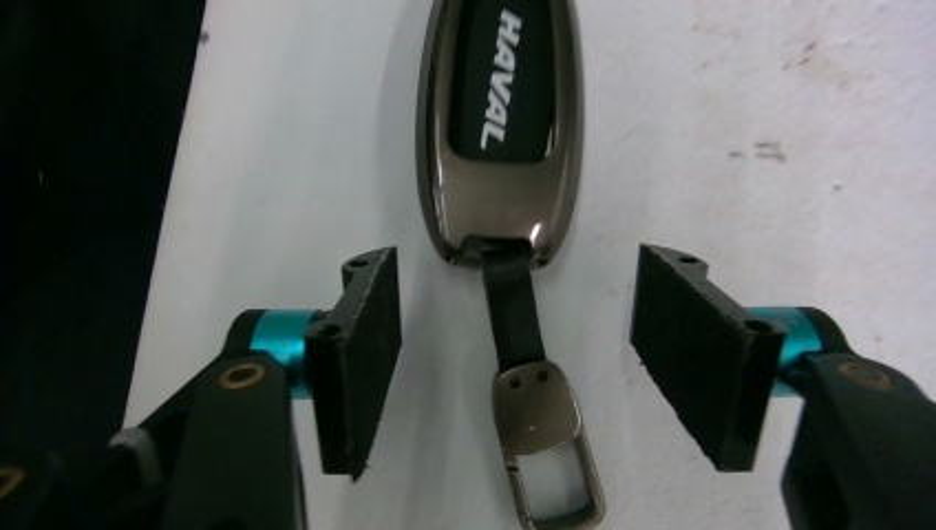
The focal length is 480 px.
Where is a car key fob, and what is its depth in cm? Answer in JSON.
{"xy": [497, 120], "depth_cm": 11.8}
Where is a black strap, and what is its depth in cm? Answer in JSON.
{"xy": [504, 255], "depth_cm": 11.5}
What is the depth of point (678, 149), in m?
0.133
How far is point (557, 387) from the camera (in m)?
0.114
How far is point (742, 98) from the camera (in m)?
0.135
